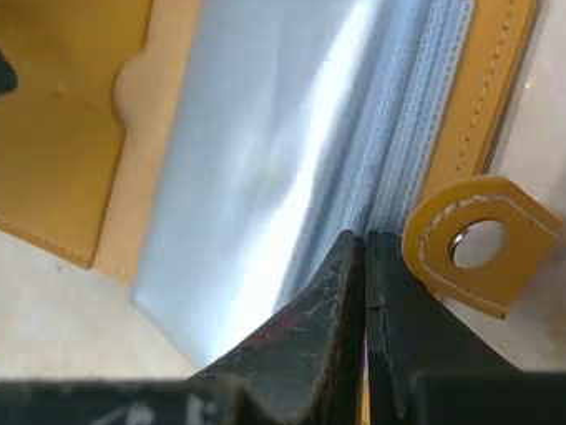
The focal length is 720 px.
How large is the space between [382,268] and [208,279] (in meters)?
0.061

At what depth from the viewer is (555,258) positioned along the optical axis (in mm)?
133

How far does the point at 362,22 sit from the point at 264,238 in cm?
5.1

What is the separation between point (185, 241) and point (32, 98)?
66 millimetres

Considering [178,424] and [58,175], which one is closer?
[178,424]

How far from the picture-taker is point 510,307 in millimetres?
139

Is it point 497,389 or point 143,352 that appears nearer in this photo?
point 497,389

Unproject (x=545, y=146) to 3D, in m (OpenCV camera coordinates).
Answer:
(0.051, -0.012, 0.133)

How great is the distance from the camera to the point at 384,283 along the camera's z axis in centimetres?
11.2

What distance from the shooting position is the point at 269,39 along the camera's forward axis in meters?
0.153

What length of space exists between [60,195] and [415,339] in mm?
146

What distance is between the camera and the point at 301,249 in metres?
0.152

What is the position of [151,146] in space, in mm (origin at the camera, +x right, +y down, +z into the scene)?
(-34, -18, 195)

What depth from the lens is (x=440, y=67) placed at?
0.457 feet

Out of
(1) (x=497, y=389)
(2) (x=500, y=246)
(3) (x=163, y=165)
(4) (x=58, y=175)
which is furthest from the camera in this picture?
(4) (x=58, y=175)

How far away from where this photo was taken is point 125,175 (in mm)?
202

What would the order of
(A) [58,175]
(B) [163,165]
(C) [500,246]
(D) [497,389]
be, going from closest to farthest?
(D) [497,389]
(C) [500,246]
(B) [163,165]
(A) [58,175]

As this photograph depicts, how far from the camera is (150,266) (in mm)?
186

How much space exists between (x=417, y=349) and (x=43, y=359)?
194 mm

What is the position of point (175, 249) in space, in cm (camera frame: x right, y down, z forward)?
(-2.5, 0.8, 17.8)

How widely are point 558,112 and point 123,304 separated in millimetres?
143

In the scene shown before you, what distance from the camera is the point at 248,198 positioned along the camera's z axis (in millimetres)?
160

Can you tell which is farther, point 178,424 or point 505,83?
point 505,83
